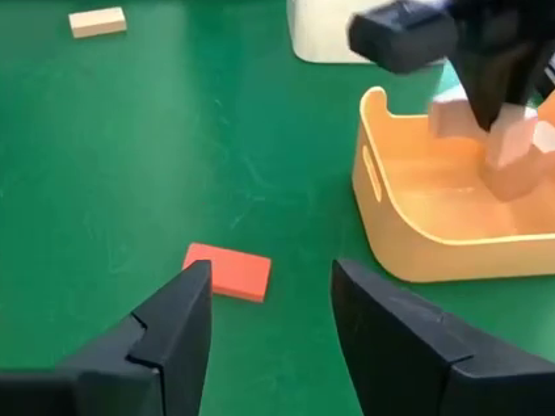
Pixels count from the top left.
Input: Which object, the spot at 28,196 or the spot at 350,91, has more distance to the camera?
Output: the spot at 350,91
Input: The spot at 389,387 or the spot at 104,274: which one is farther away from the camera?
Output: the spot at 104,274
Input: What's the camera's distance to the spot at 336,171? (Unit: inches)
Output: approx. 14.9 inches
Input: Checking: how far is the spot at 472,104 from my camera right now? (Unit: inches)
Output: approx. 10.9 inches
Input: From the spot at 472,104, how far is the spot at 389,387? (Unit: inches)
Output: approx. 9.5 inches
